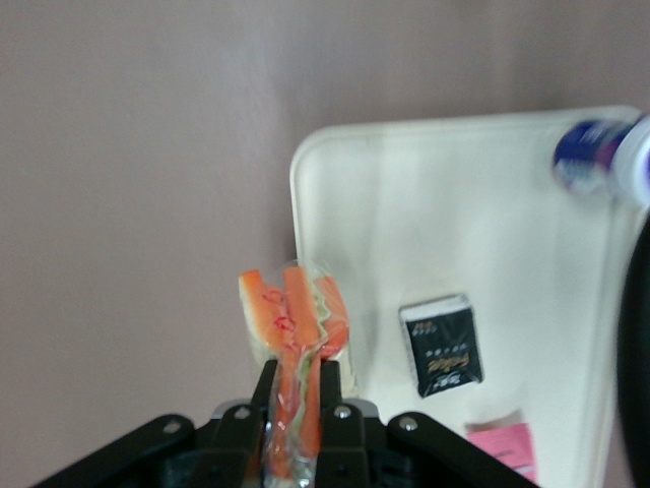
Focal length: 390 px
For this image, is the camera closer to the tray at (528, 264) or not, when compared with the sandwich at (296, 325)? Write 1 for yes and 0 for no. 0
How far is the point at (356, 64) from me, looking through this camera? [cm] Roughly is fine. approximately 27 centimeters
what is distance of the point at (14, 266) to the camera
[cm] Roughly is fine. approximately 30 centimeters
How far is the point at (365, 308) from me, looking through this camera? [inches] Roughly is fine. approximately 12 inches
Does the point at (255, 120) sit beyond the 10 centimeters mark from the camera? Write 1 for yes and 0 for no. 1
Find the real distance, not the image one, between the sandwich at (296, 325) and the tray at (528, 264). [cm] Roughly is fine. approximately 23 centimeters
